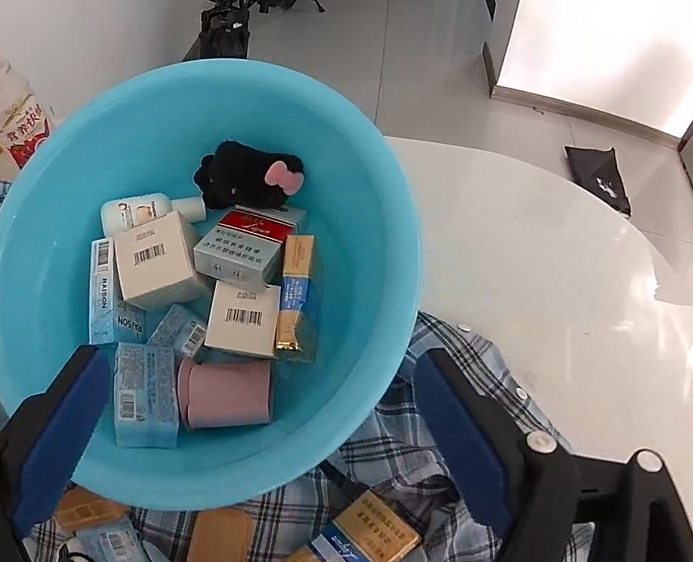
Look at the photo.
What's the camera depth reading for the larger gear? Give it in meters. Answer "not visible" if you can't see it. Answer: not visible
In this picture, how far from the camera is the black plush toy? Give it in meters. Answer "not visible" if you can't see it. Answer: 0.302 meters
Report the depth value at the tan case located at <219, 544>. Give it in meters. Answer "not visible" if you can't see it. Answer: 0.258 meters
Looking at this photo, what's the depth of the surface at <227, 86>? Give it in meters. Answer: 0.279 meters
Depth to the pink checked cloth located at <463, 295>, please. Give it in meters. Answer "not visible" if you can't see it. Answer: not visible
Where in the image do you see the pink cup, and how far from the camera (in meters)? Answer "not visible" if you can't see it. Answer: <226, 392>, 0.276 meters
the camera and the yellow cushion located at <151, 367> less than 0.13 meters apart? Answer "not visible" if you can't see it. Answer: not visible
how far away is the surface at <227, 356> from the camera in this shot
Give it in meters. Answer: 0.320 meters
